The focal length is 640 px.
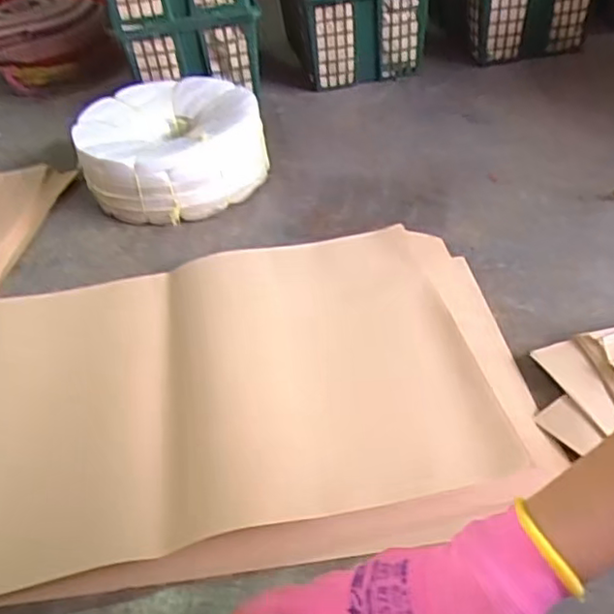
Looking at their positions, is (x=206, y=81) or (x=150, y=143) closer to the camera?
(x=150, y=143)

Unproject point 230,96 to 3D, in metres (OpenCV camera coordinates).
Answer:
(-0.150, -0.410, 1.244)

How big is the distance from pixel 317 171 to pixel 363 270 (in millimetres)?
361

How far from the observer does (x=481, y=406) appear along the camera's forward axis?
2.367 ft

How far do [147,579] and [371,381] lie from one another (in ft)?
1.101

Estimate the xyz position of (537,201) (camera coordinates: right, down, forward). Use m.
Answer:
(0.396, -0.180, 1.096)

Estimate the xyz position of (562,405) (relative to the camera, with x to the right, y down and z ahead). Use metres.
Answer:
(0.291, 0.112, 0.728)

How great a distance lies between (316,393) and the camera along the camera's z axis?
79.9 cm

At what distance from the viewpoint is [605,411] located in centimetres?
70.7

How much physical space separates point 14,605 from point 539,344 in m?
0.660

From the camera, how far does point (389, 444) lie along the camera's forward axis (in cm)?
75.5

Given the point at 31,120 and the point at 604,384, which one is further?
the point at 31,120

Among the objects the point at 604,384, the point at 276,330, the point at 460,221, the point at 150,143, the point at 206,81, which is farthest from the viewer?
the point at 206,81

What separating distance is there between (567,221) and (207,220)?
1.981 feet

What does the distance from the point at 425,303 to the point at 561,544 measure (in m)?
0.546

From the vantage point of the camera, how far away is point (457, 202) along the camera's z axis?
1126mm

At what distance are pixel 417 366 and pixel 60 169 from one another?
883 mm

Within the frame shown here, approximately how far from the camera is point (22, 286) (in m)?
1.007

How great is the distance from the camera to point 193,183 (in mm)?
1095

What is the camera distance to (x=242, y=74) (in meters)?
1.476

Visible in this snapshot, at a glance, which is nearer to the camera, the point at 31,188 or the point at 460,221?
the point at 460,221

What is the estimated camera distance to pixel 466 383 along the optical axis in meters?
0.744

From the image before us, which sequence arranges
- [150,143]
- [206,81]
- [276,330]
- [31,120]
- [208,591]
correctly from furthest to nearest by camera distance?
[31,120] → [206,81] → [150,143] → [276,330] → [208,591]
